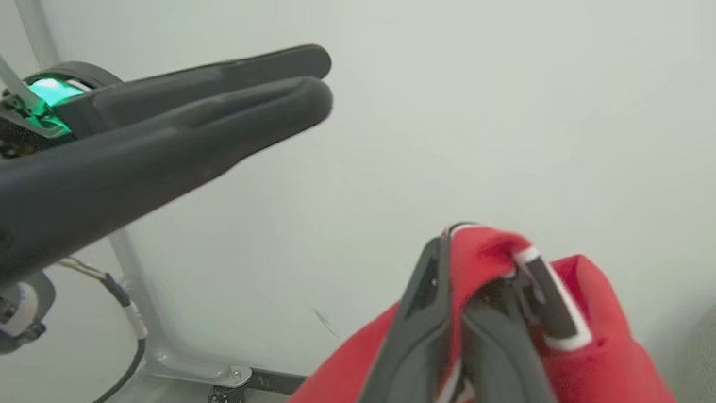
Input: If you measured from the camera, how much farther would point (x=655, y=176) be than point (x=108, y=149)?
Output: 36.0 cm
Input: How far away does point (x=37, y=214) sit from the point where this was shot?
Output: 10.6 cm
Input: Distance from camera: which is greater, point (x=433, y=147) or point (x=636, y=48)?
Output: point (x=433, y=147)
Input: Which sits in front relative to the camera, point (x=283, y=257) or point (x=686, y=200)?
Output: point (x=686, y=200)
